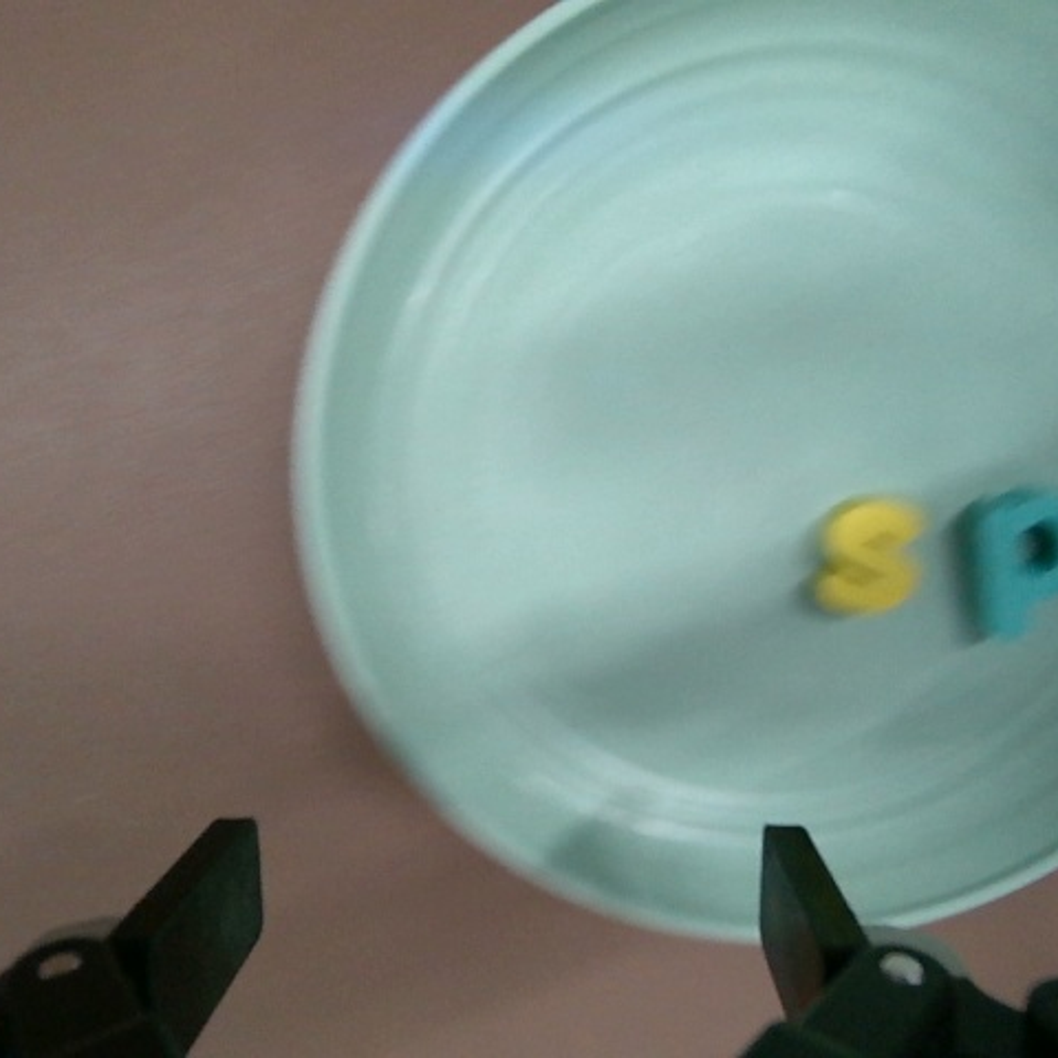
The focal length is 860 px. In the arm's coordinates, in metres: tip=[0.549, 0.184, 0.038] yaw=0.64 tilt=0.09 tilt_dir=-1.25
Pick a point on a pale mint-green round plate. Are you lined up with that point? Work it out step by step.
Pale mint-green round plate: pixel (713, 270)
Where the gripper would land: (528, 771)
Gap right in the picture ~ 0.039 m
Gap up in the picture ~ 0.109 m
Picture right, in the arm's axes = (cos(yaw), sin(yaw)) = (cos(0.64), sin(0.64)) = (0.802, 0.597)
Picture up, in the arm's axes = (-sin(yaw), cos(yaw)) = (-0.597, 0.802)
Move = gap right * picture right + gap up * picture up = 0.039 * (0.802, 0.597) + 0.109 * (-0.597, 0.802) = (-0.034, 0.111) m
Goal = tip + move = (0.549, 0.184) + (-0.034, 0.111) = (0.515, 0.295) m
Length of the move = sqrt((-0.034)**2 + 0.111**2) = 0.116 m
Lined up (within 0.02 m)? 0.116 >= 0.02, so no
